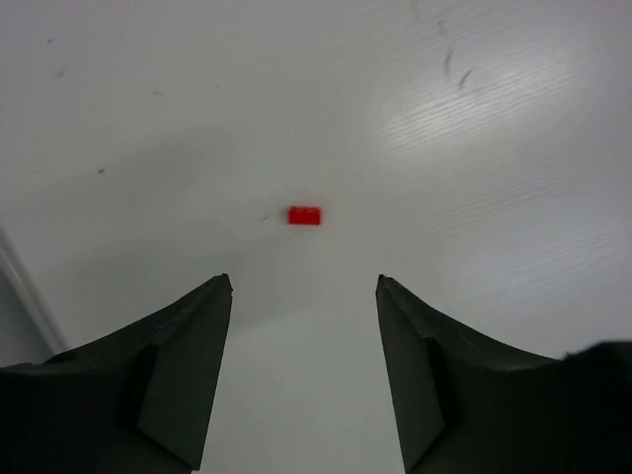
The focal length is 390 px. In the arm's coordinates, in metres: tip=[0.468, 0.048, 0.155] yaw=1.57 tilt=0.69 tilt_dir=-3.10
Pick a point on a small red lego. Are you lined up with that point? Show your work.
Small red lego: at (299, 214)
Going straight down, the gripper lands at: (317, 227)
Offset right in the picture ≈ -0.012 m
Offset up in the picture ≈ 0.011 m
Picture right, in the arm's axes = (cos(yaw), sin(yaw)) = (cos(1.57), sin(1.57)) = (0.001, 1.000)
Picture up, in the arm's axes = (-sin(yaw), cos(yaw)) = (-1.000, 0.001)
Move = offset right × picture right + offset up × picture up = -0.012 × (0.001, 1.000) + 0.011 × (-1.000, 0.001) = (-0.011, -0.012) m
Goal = tip + move = (0.468, 0.048) + (-0.011, -0.012) = (0.457, 0.036) m
Length of the move = √((-0.011)² + (-0.012)²) = 0.016 m
Lined up (within 0.02 m)? 0.016 < 0.02, so yes
